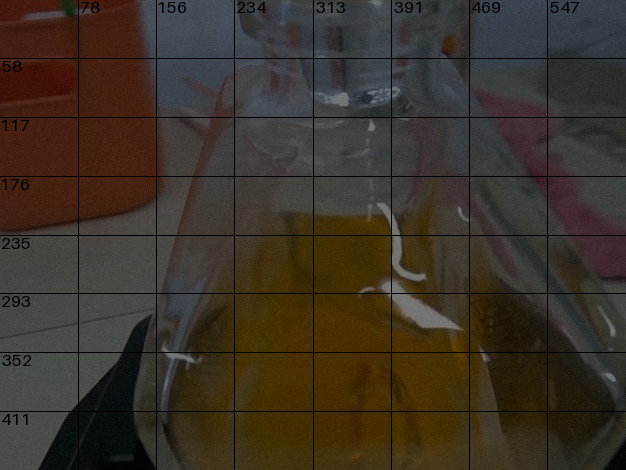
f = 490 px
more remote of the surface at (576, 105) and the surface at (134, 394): the surface at (576, 105)
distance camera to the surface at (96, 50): 32.6 centimetres
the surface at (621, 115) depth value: 43.9 centimetres
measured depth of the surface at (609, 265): 29.0 centimetres
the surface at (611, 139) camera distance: 44.1 centimetres
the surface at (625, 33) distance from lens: 53.2 centimetres
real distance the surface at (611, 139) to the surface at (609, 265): 20.5 centimetres
